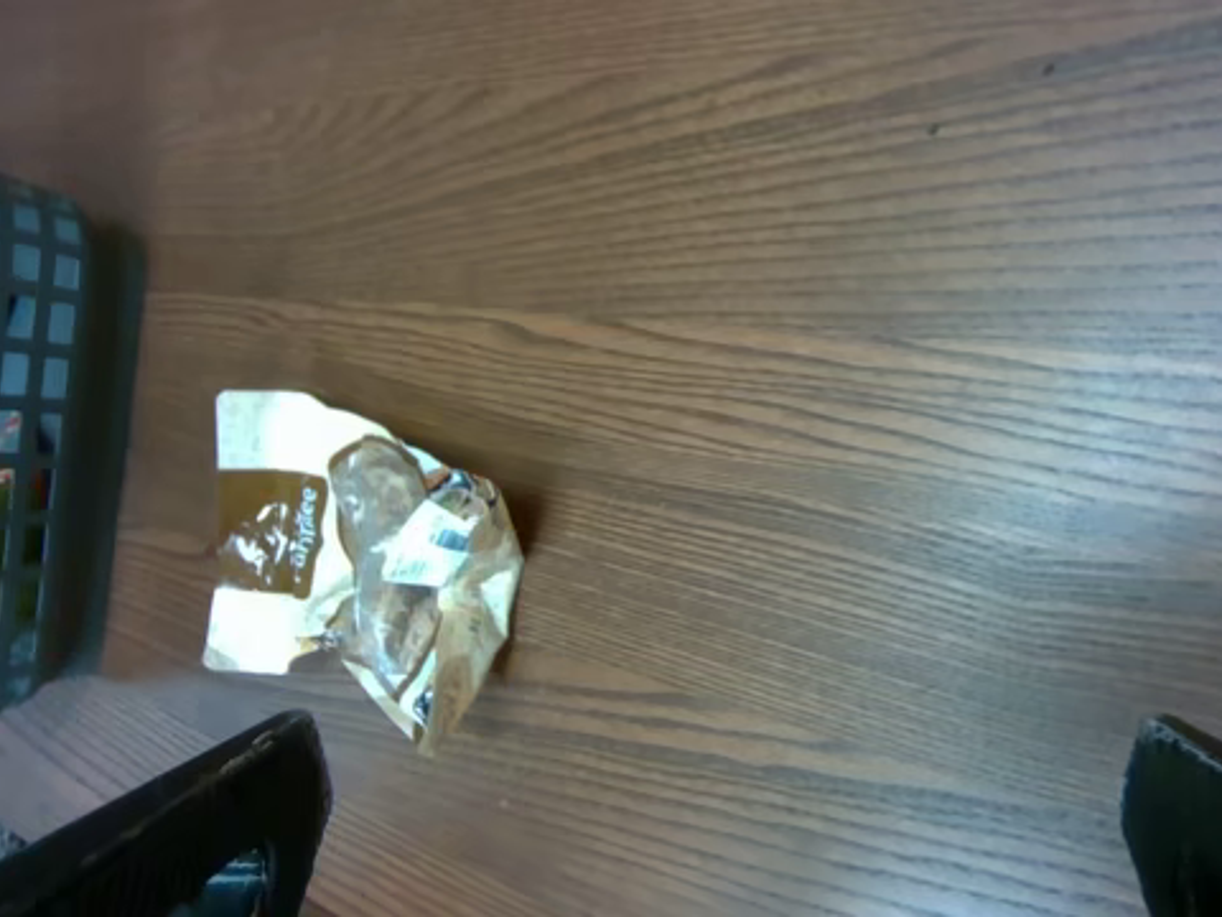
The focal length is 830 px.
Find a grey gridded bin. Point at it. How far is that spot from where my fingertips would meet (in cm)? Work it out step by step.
Where the fingertips would meet: at (718, 757), depth ≈ 9.5 cm
Grey gridded bin: at (29, 284), depth ≈ 51.9 cm
Forward = object depth - fingertip depth = 51.9 - 9.5 = 42.4 cm
Right of the fingertips ≈ -43.9 cm
Down from the fingertips ≈ -14.3 cm
Straight-line distance = √(forward² + right² + down²) = √(42.4² + (-43.9)² + (-14.3)²) = 62.7 cm
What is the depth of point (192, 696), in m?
0.54
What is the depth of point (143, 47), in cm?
60.8
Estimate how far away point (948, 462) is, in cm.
31.9
